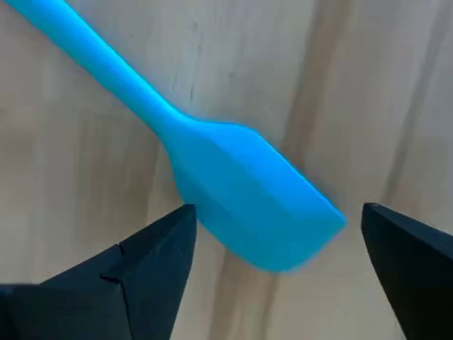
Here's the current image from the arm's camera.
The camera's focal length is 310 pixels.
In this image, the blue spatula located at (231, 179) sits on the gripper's left.
